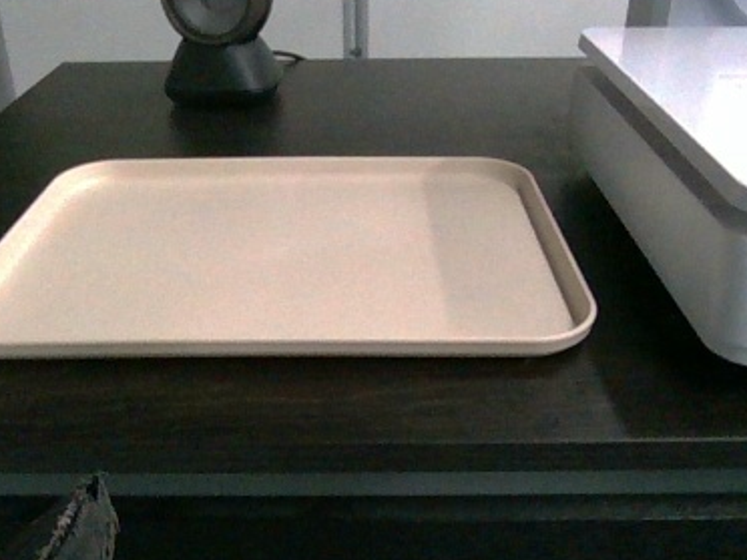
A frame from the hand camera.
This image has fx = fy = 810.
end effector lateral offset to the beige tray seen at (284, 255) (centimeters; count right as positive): -5.1
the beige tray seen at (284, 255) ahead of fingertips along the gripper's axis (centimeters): 32.5
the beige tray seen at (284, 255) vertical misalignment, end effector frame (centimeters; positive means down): 13.2
